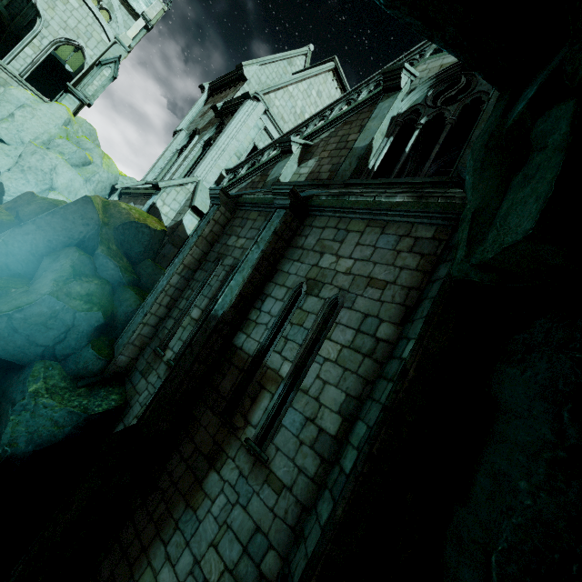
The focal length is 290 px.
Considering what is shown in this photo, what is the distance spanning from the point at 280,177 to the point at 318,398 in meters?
8.03

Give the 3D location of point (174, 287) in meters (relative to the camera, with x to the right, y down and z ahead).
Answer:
(-3.44, -0.09, 8.56)

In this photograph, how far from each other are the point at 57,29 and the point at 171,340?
80.2ft

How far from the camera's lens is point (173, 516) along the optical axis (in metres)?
5.06

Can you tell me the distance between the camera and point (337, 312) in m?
5.37

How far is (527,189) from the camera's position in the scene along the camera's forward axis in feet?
9.87

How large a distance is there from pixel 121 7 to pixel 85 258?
27513 mm

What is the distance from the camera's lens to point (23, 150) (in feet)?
47.1

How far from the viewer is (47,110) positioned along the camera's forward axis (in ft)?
50.6

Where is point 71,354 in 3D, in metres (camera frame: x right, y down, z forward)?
(-5.76, 1.66, 7.63)

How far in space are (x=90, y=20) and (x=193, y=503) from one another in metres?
29.2

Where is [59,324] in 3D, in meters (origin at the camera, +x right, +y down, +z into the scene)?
(-5.89, 0.85, 7.41)

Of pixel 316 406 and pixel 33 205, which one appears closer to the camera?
pixel 316 406

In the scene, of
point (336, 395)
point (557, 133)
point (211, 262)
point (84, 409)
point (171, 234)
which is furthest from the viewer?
point (171, 234)

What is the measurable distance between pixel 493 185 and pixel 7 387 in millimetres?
10514

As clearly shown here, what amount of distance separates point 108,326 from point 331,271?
6.75 m

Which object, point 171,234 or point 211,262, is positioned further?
point 171,234

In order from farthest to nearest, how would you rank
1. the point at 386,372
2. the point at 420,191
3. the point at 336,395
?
1. the point at 420,191
2. the point at 336,395
3. the point at 386,372

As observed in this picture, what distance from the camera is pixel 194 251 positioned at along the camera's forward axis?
344 inches

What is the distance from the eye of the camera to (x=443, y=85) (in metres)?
8.49

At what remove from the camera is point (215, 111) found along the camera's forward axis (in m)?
16.6

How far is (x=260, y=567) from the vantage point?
13.1 ft

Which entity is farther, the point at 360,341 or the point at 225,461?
the point at 225,461
